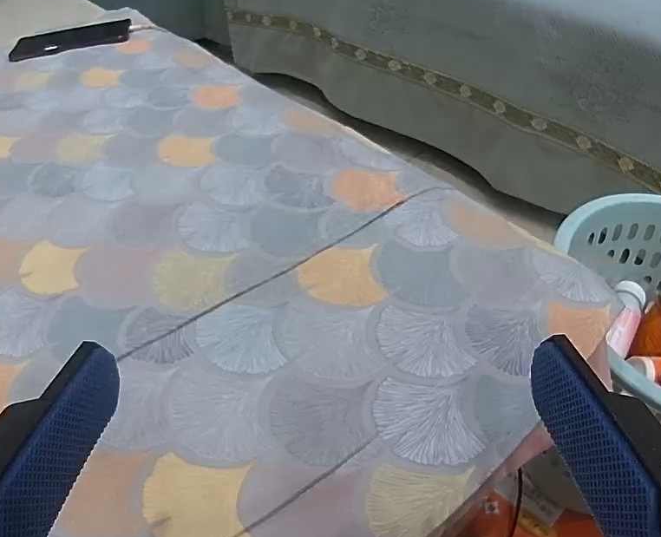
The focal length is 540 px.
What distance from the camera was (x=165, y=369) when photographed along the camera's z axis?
0.247m

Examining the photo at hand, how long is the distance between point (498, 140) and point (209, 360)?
80.8 cm

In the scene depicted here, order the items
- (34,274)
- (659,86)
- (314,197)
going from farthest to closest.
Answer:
1. (659,86)
2. (314,197)
3. (34,274)

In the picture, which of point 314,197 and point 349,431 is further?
point 314,197

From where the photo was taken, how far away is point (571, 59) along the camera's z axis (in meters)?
0.731

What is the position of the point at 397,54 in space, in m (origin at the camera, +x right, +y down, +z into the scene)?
(0.134, -0.417, 0.985)

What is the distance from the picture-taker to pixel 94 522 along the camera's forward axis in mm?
186

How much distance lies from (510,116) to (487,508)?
652mm

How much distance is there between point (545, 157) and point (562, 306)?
2.207 feet

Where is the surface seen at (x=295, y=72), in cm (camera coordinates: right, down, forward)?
(-8.7, -47.8, 124.9)

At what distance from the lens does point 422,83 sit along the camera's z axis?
97.9 centimetres

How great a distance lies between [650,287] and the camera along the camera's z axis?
1.674 feet

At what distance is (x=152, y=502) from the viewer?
0.196m

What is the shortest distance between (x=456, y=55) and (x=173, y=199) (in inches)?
28.20

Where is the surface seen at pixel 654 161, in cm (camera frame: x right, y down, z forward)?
(51.2, -15.3, 72.0)

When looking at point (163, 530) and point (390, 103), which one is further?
point (390, 103)

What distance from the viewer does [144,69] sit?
50.9 centimetres

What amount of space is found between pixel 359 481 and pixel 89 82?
0.474 metres

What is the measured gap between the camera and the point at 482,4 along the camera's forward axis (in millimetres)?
792

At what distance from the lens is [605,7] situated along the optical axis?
691 millimetres

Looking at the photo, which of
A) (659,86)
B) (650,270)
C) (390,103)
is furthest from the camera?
(390,103)

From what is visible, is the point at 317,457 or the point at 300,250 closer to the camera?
the point at 317,457

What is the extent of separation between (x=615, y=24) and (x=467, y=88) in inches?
12.04
